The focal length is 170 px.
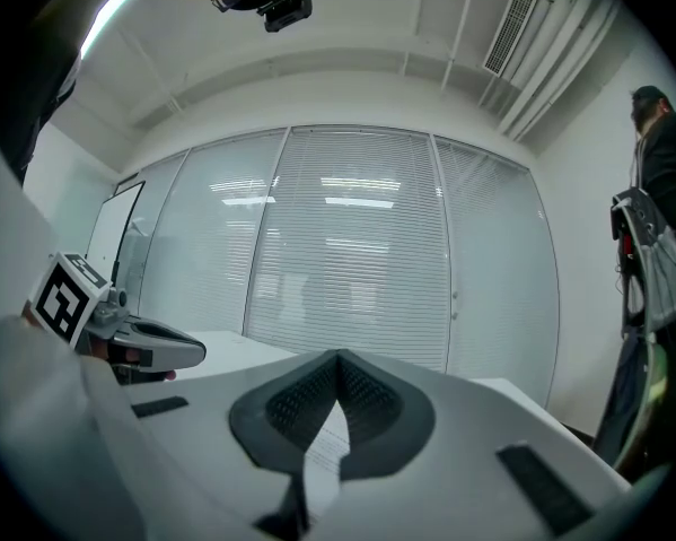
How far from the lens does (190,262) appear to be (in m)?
0.92

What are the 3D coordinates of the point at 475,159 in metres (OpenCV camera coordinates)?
(1.051, -0.841, 0.945)

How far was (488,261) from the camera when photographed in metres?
0.79

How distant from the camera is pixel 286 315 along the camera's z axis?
0.83 metres

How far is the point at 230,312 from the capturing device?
2.772 feet

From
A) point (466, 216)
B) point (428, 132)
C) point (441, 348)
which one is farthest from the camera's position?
point (428, 132)

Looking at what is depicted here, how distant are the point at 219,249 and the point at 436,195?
136.8 centimetres

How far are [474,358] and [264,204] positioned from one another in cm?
148.0

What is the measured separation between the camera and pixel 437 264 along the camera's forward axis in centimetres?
81.7

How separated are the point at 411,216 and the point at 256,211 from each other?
914 mm

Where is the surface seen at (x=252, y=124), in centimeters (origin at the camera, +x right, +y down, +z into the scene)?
(-76.6, -130.6, 114.2)

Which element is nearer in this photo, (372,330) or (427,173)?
(372,330)

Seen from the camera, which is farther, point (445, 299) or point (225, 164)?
point (225, 164)

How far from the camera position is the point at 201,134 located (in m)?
1.21

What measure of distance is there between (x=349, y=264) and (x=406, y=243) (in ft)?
1.07

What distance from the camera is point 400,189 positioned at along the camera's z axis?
92.3cm

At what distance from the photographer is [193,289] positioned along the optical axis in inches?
34.92

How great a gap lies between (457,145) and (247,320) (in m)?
1.89

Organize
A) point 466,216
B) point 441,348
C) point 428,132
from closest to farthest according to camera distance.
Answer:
point 441,348
point 466,216
point 428,132

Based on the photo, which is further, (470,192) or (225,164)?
(225,164)

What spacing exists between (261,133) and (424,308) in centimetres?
173.2

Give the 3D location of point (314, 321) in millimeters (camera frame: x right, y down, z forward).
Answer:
(-117, 252, 816)

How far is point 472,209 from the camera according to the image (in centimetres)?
86.1
